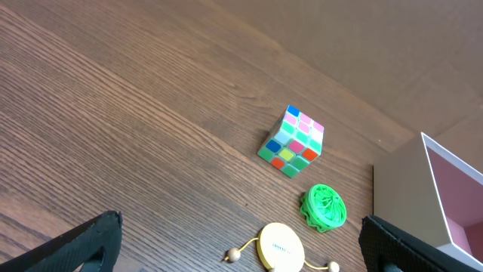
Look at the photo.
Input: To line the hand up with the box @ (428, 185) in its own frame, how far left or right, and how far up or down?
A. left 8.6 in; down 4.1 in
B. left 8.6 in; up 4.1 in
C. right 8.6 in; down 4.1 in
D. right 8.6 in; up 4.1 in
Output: C
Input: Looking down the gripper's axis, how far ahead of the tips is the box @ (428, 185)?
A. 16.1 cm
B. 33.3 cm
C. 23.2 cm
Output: A
